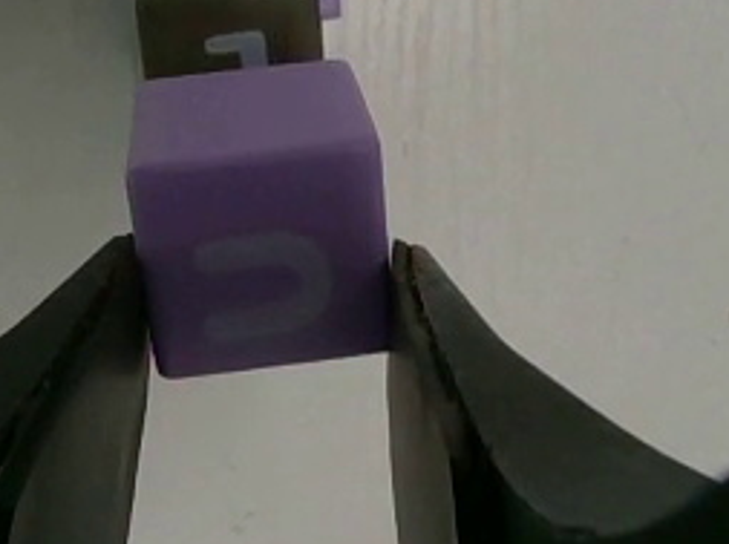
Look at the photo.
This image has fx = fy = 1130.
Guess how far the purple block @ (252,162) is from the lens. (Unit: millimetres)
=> 129 millimetres
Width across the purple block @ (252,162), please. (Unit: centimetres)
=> 2.9 centimetres
